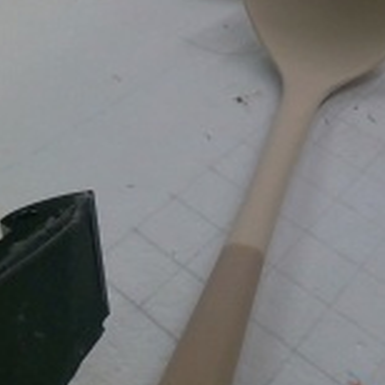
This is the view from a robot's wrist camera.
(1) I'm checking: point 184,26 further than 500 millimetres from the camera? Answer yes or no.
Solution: no
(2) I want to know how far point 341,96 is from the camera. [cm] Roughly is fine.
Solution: It's roughly 25 centimetres from the lens.
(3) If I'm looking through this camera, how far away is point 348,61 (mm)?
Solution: Maybe 242 millimetres.
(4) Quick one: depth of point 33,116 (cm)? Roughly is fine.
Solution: Approximately 24 centimetres.
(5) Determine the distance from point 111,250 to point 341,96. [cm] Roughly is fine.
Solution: I'd say 13 centimetres.
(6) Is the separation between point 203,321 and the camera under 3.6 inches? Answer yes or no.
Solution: no
